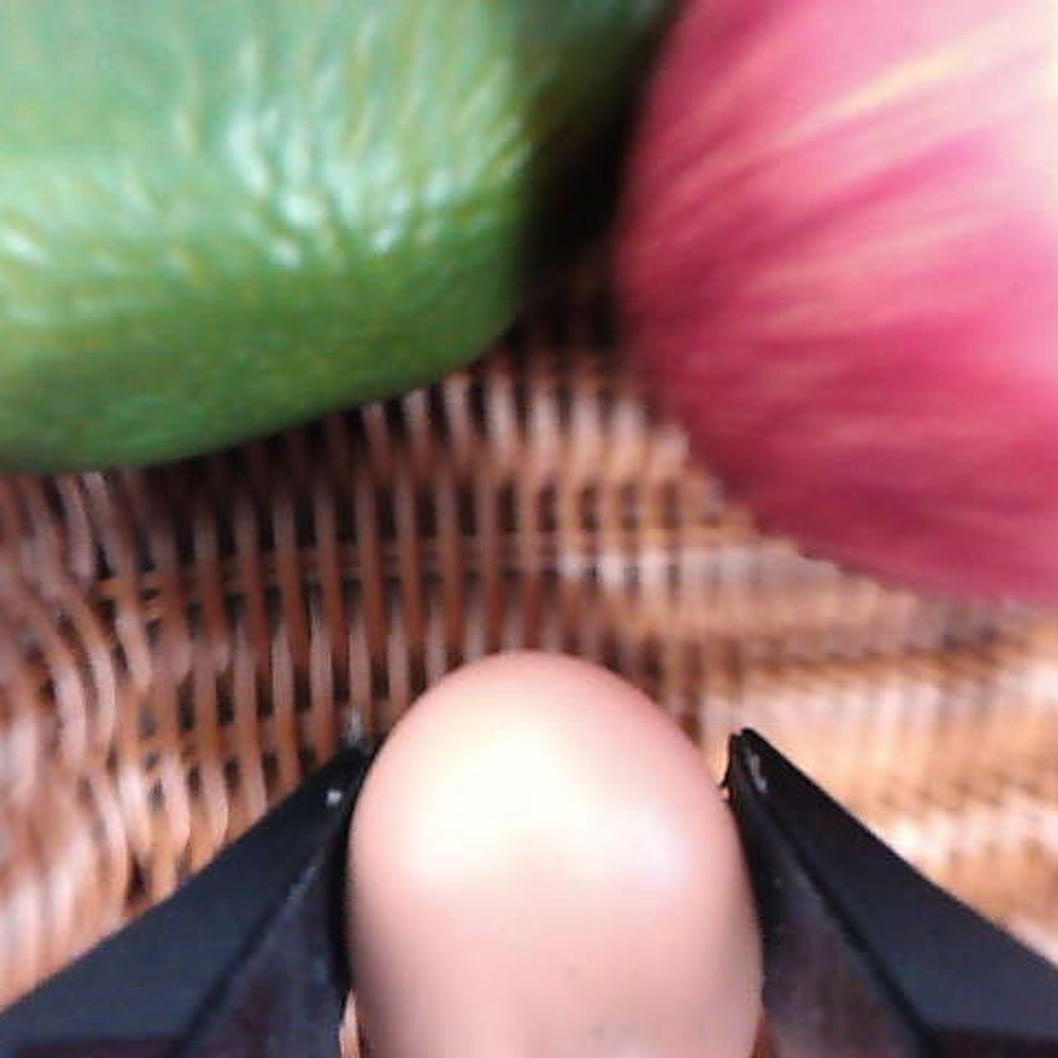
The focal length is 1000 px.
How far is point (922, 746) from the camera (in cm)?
14.0
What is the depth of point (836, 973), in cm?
8.8
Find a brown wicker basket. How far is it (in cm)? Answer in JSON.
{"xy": [89, 666], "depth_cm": 13.1}
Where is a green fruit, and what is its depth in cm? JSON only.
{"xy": [144, 230], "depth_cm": 7.5}
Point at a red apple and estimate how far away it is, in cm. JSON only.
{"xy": [926, 254], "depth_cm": 6.0}
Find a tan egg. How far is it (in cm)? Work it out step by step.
Pixel: (549, 902)
Edges: (351, 856), (741, 856)
Apparent span = 741 - 351 = 390 px
Real span ≈ 4.0 cm
Distance = focal length × real span / apparent span = 1000 × 4.0 / 390 = 10.3 cm
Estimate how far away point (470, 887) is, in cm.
9.6
